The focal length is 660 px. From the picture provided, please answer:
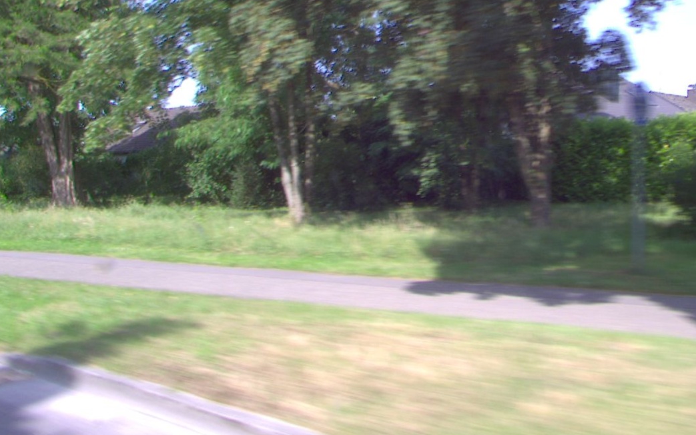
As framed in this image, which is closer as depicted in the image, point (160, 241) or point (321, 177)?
point (160, 241)

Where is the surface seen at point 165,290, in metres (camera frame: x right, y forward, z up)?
(-2.21, 8.54, -0.85)

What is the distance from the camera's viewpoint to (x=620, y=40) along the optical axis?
882 centimetres

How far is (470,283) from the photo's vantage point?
29.0 feet

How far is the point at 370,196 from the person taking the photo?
24072 mm

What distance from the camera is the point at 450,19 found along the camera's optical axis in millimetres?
9111

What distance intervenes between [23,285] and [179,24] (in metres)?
7.81

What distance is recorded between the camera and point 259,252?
1288cm

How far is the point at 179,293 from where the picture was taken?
837cm

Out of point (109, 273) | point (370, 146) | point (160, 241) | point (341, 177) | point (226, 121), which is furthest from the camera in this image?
point (370, 146)

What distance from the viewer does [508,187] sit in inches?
1045

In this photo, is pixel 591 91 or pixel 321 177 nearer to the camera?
pixel 591 91

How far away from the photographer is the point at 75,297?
8256 mm

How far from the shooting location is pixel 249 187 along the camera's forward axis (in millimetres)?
25177

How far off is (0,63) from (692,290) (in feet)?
68.5

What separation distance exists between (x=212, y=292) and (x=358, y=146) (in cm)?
1906

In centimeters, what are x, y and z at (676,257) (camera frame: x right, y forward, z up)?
(525, 997, -64)

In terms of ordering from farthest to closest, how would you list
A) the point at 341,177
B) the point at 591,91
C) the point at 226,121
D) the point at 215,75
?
the point at 226,121
the point at 341,177
the point at 215,75
the point at 591,91

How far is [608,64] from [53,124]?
23407 millimetres

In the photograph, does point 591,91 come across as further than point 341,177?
No

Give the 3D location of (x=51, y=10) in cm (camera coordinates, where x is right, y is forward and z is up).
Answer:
(-961, 2252, 657)

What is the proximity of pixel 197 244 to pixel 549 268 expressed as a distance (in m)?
7.42

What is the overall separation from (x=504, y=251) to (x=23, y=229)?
41.5 ft
